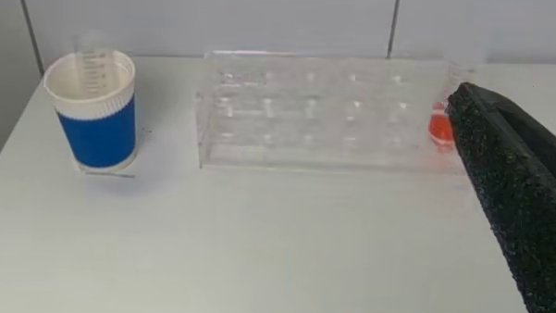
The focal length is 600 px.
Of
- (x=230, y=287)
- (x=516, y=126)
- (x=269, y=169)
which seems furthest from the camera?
(x=269, y=169)

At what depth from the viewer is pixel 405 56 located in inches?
26.82

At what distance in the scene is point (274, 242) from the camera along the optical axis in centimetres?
49.4

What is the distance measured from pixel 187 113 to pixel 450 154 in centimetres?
25.4

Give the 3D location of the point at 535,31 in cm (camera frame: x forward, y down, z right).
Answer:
(66.5, -13.2, 26.1)

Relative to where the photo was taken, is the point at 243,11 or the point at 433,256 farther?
the point at 243,11

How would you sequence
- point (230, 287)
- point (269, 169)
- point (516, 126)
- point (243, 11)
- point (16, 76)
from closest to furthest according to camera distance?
point (516, 126) < point (230, 287) < point (269, 169) < point (243, 11) < point (16, 76)

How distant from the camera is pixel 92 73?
528mm

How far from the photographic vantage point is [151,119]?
0.609 metres

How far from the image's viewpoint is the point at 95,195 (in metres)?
0.526

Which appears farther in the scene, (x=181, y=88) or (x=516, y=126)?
(x=181, y=88)

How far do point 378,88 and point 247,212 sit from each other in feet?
0.614

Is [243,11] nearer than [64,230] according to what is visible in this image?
No

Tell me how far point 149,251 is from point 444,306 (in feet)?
0.731

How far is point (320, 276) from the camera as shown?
0.471 m

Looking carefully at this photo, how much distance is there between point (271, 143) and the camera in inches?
22.18

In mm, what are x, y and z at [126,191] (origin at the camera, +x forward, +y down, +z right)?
(531, 32, -139)

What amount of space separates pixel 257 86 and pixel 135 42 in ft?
0.607

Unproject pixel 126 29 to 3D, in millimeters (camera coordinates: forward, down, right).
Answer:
(668, -148, -176)

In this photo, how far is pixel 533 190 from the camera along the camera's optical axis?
0.335ft

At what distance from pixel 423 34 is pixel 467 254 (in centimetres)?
26.7

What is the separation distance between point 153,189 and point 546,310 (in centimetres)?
46.0

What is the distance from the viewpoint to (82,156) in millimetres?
533
